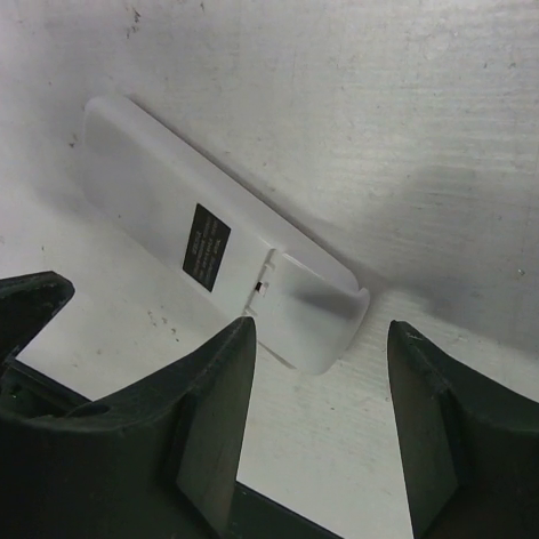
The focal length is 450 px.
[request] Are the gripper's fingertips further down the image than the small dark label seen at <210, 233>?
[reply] Yes.
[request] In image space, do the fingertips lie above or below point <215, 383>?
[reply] Above.
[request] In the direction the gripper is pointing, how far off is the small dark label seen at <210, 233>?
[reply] Approximately 1.6 in.
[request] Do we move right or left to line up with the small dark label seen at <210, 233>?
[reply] Left.
